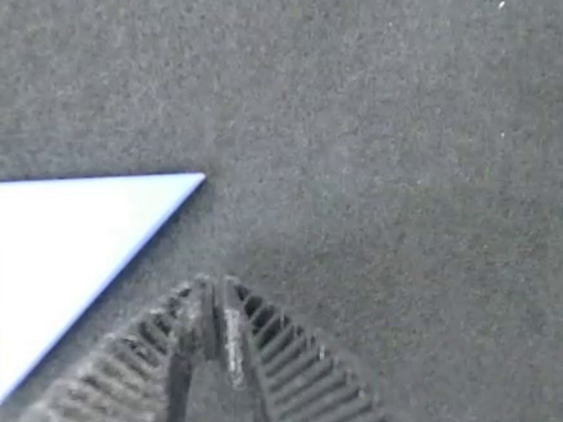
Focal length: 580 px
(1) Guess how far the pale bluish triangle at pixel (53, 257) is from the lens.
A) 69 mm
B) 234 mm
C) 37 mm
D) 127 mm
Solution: D
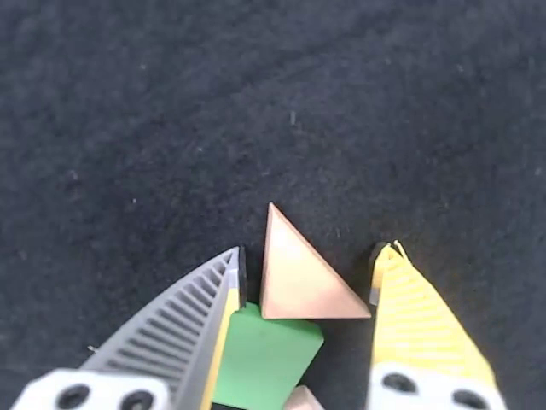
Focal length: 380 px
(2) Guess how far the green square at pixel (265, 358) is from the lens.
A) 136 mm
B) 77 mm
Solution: A
